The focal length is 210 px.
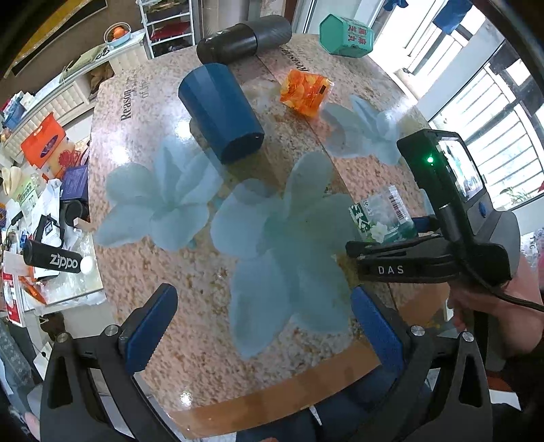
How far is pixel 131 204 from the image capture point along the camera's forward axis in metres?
0.208

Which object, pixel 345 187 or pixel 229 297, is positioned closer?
pixel 229 297

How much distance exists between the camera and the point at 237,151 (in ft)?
0.695

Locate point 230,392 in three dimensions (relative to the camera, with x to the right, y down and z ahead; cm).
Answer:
(-4.1, 18.3, 17.2)

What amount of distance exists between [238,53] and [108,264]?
357 mm

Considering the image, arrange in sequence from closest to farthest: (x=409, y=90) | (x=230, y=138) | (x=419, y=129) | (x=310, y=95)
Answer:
1. (x=230, y=138)
2. (x=310, y=95)
3. (x=419, y=129)
4. (x=409, y=90)

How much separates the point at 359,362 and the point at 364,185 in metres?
0.225

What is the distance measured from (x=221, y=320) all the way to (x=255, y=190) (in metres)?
0.144

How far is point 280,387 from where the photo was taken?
0.180m

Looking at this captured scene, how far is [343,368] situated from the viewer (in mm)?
192

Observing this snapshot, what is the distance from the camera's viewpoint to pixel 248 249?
213mm

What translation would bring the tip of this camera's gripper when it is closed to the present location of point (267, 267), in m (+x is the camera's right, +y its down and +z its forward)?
(0.000, 0.008, 0.081)

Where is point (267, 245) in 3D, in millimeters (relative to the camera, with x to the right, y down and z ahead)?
(-1, 20, 217)

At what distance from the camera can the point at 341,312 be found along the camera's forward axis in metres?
0.208

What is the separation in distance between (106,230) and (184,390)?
0.678 feet

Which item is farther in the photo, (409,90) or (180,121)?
(409,90)

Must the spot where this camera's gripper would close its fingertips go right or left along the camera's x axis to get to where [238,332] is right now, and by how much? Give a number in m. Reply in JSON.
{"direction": "left", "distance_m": 0.029}

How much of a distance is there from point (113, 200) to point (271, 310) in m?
0.228

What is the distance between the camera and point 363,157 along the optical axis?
0.858ft

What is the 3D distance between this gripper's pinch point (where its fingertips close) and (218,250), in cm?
9.4

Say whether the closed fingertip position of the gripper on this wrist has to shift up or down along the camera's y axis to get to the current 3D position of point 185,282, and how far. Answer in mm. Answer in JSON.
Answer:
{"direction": "down", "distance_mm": 22}

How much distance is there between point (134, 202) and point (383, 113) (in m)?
0.417

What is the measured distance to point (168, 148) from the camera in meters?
0.231

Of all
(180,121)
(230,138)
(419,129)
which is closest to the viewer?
(230,138)

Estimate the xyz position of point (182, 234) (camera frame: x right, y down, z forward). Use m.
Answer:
(-0.091, 0.008, 0.209)

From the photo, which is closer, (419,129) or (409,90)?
(419,129)

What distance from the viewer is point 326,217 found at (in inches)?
9.14
